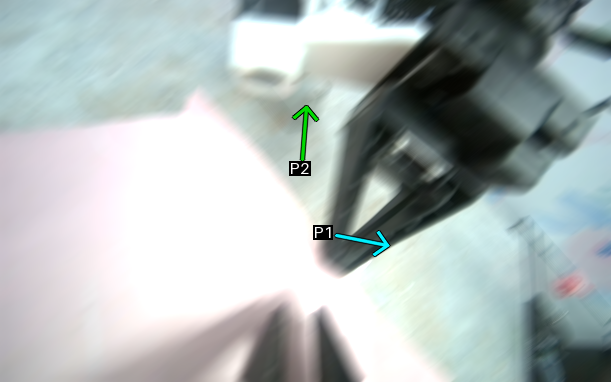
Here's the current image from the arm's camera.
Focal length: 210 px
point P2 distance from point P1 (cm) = 19.2
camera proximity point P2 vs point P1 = point P1
